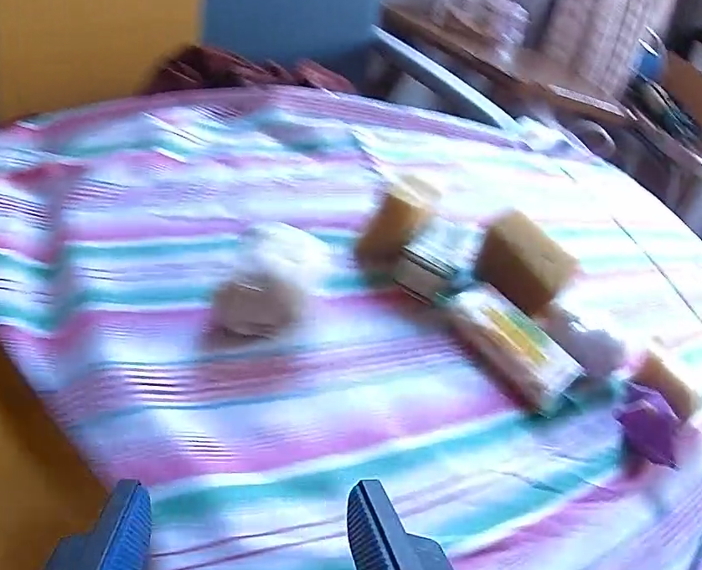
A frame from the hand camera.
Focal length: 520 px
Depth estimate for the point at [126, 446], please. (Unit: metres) 0.210 metres
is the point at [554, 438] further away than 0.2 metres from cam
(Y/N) Y
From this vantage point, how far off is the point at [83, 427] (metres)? 0.213 metres
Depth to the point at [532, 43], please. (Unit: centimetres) 153.6 centimetres
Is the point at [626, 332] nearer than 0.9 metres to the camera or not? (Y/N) Y
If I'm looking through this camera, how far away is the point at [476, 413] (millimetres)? 294 millimetres
